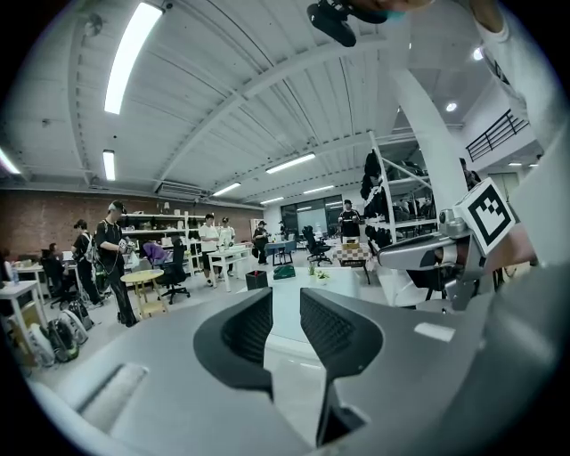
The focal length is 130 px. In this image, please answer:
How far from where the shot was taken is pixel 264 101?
143.3cm

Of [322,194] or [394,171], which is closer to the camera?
[394,171]

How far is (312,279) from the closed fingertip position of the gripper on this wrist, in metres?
0.715

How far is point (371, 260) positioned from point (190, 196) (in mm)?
5017

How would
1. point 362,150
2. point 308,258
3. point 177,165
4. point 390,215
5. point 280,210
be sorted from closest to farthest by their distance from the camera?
point 390,215 → point 177,165 → point 362,150 → point 308,258 → point 280,210

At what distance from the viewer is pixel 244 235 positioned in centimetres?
546.3

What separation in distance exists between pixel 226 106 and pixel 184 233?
364.3 cm

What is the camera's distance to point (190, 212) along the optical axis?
384.1 cm

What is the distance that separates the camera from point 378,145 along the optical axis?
1.047 metres

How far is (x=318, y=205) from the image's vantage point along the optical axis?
4.749 m

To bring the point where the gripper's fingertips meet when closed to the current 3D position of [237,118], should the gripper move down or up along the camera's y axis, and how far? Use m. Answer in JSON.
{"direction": "up", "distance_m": 1.674}

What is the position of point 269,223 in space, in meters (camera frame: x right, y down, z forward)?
(-0.682, -0.107, 5.407)

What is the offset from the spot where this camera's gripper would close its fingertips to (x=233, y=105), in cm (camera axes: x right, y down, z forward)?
(-63.7, -149.9, 112.2)

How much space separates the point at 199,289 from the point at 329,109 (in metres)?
4.059

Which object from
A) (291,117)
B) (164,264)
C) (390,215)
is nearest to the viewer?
(390,215)

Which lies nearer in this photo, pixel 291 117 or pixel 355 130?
pixel 291 117

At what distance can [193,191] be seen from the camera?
3586 mm

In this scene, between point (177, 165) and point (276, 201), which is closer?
point (177, 165)

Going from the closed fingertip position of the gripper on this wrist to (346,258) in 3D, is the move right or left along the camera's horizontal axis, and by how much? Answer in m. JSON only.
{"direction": "right", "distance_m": 0.975}

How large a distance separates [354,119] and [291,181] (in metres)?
2.835

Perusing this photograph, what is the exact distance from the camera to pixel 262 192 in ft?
16.587

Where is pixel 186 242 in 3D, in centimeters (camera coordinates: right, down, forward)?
(-290.1, 49.6, 338.3)

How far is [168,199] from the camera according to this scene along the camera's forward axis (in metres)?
3.309

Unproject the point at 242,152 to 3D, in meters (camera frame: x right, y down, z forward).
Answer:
(-0.920, -1.546, 2.568)

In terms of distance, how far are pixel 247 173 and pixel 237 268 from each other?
8.432ft

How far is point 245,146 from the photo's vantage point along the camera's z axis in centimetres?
237.5

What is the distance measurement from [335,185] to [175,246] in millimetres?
4881
